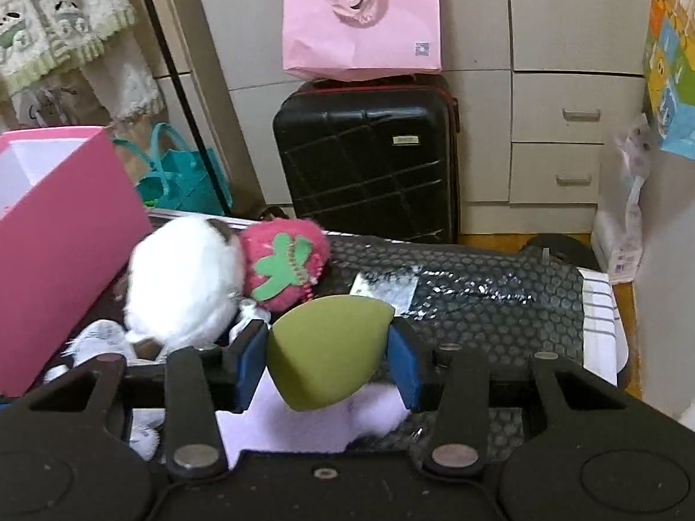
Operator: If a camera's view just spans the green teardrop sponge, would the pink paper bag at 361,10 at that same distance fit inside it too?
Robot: no
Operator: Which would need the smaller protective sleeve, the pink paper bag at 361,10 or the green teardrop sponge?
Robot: the green teardrop sponge
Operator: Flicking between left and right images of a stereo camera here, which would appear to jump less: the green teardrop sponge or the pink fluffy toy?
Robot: the pink fluffy toy
